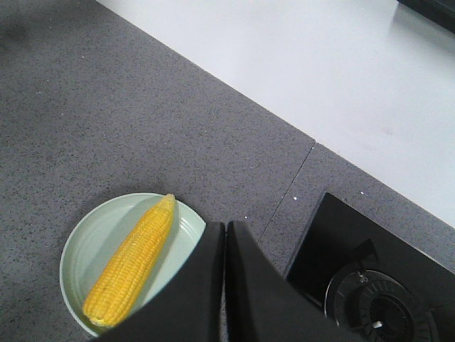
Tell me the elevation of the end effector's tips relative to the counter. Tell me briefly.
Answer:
The fingertips are 35.5 cm off the counter.
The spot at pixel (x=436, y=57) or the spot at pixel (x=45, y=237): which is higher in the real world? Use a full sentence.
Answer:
Of the spot at pixel (x=436, y=57) and the spot at pixel (x=45, y=237), the spot at pixel (x=436, y=57) is higher.
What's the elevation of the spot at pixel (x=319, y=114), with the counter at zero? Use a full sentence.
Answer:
Relative to the counter, the height of the spot at pixel (x=319, y=114) is 5.8 cm.
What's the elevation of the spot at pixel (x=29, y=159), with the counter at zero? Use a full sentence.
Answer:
Measured up from the counter, the spot at pixel (x=29, y=159) is at 0.0 cm.
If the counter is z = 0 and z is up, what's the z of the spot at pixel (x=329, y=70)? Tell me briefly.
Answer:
The spot at pixel (x=329, y=70) is 14.7 cm above the counter.
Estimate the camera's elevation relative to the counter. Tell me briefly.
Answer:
The lens's height over the counter is 46.4 cm.
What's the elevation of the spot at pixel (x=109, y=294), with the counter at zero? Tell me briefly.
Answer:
The spot at pixel (x=109, y=294) is 3.5 cm above the counter.
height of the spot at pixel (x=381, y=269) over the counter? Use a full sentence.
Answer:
Measured up from the counter, the spot at pixel (x=381, y=269) is at 1.9 cm.
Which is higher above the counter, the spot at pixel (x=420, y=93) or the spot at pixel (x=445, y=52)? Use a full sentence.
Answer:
Of the spot at pixel (x=420, y=93) and the spot at pixel (x=445, y=52), the spot at pixel (x=445, y=52) is higher.
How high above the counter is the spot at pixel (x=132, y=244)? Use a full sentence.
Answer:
Relative to the counter, the height of the spot at pixel (x=132, y=244) is 3.7 cm.
